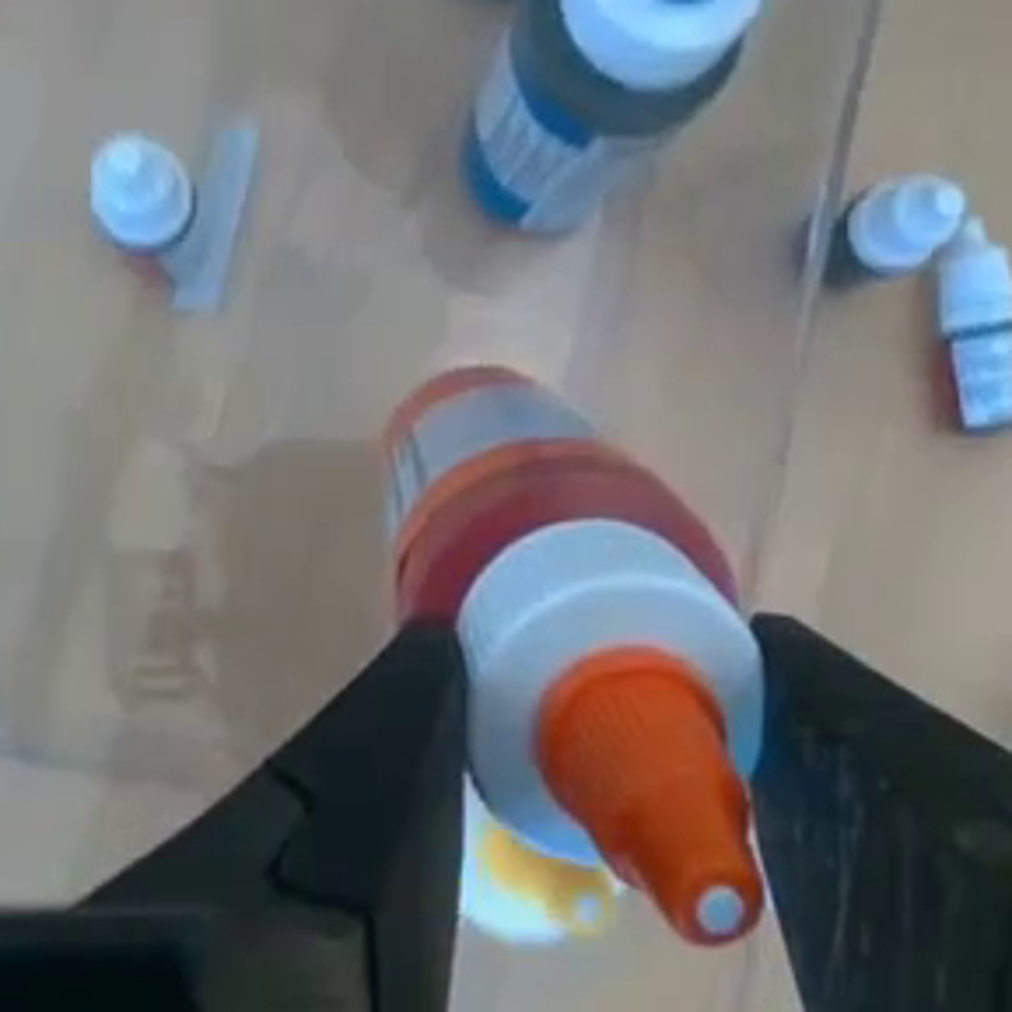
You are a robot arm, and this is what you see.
Which of the white cap at (145, 194) or the nozzle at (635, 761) would come nearer the other if slid leftward in the camera's view?
the nozzle

Would a depth camera at this viewpoint give the white cap at (145, 194) a greater depth reading than the nozzle?
yes

If you average the pixel positions of the nozzle and the white cap at (145, 194), is the result to the right or left of the white cap at (145, 194)?
right

Which would a tape measure from the camera show a smaller reading for, the nozzle or the white cap at (145, 194)?
the nozzle

